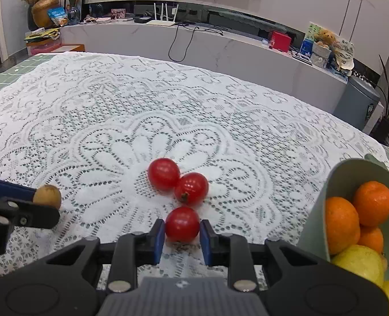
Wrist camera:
**Question:** How far does the spot at (152, 153) sit from the green bowl at (318, 210) (cm)? No need to be exact.
**Answer:** Approximately 18 cm

**Question:** So which is further, the spot at (142, 180) or the green bowl at (318, 210)?
**Answer:** The spot at (142, 180)

**Question:** nearer the camera? the spot at (169, 65) or the spot at (283, 251)
**Answer:** The spot at (283, 251)

**Question:** Between the spot at (283, 251) and the spot at (142, 180), what's the distance (cm)? No need to be exact.
**Answer:** Approximately 16 cm

**Question:** Identify the one closer to the camera: the spot at (94, 293) or the spot at (53, 69).
**Answer:** The spot at (94, 293)

**Question:** From where the camera stands, is the spot at (152, 153) or the spot at (323, 118) closer?
**Answer:** The spot at (152, 153)

